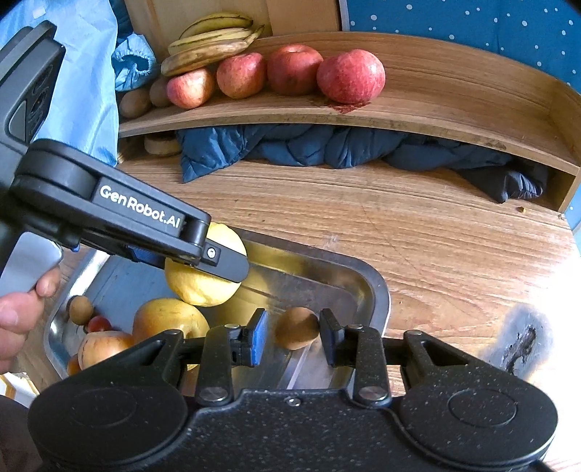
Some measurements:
(1) What's the depth to the small brown fruit at x=296, y=326?
Solution: 0.158 m.
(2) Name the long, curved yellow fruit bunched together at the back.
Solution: Bananas
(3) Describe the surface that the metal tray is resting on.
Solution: A wooden tabletop
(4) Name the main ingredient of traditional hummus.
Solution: Chickpeas
(5) What's the z-distance of the raised wooden shelf at x=435, y=108 from the camera?
Solution: 0.223 m.
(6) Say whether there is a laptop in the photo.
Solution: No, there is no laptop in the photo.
(7) If I'm looking through this camera, how far away is the blue quilted jacket at x=309, y=145?
Solution: 0.279 m.
(8) What is the true 3D distance from the blue quilted jacket at x=309, y=145 to the wooden table at x=435, y=236?
Solution: 0.162 m.
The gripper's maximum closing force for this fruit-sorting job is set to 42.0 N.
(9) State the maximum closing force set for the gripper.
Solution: The maximum closing force is set to 42.0 N.
